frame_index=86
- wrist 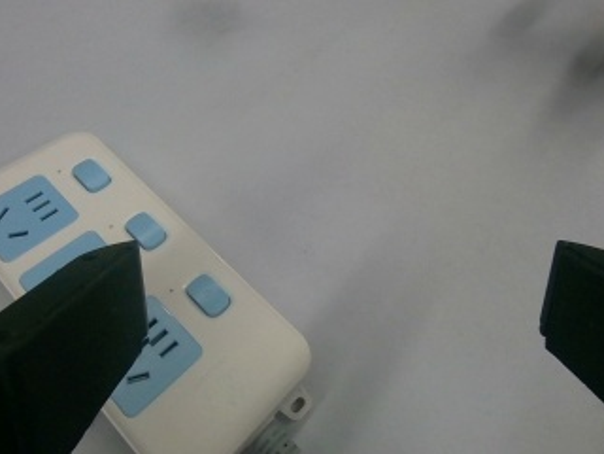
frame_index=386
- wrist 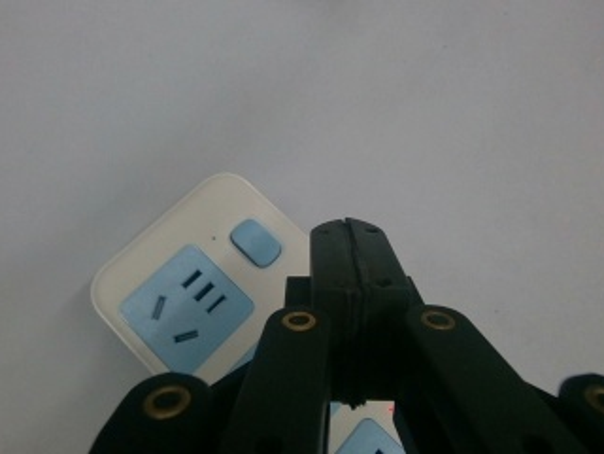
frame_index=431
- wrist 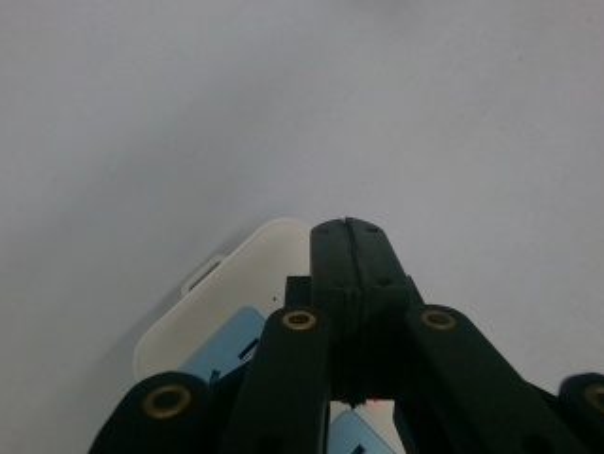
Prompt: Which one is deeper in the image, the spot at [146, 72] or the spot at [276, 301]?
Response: the spot at [146, 72]

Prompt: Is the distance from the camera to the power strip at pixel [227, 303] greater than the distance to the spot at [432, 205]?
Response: no

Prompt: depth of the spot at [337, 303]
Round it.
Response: ~3 inches

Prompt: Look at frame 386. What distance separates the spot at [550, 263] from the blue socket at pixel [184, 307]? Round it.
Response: ~6 inches

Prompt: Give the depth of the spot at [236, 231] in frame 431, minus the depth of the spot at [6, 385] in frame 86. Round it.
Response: 4 inches

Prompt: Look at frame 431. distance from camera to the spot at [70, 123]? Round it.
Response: ~7 inches

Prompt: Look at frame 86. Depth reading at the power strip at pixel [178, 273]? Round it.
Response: ~7 inches

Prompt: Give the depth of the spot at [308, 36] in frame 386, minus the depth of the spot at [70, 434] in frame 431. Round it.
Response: 3 inches

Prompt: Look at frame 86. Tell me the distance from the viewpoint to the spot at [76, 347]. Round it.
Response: ~3 inches

